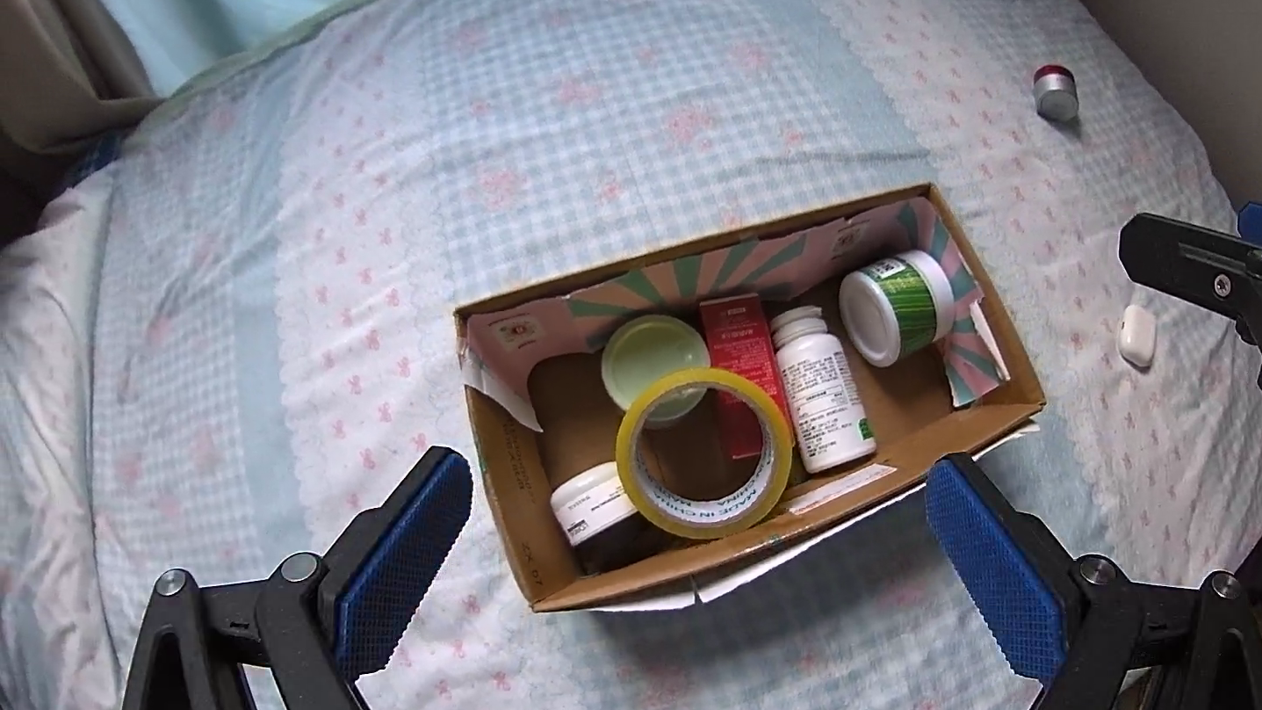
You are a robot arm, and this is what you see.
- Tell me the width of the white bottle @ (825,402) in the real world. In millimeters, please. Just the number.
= 44
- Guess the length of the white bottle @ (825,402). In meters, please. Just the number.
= 0.105
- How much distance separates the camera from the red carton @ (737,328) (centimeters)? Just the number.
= 34.8
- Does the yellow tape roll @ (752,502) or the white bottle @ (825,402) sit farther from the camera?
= white bottle
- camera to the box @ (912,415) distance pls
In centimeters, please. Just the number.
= 36.5
